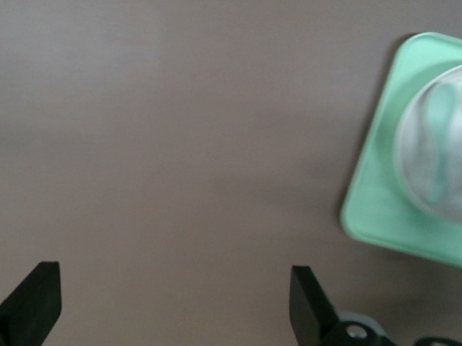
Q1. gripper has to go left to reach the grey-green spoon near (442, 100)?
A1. No

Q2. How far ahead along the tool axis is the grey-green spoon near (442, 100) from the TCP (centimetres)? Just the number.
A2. 31.9

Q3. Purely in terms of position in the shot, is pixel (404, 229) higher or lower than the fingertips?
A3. Higher

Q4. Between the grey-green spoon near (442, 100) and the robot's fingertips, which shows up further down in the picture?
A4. The robot's fingertips

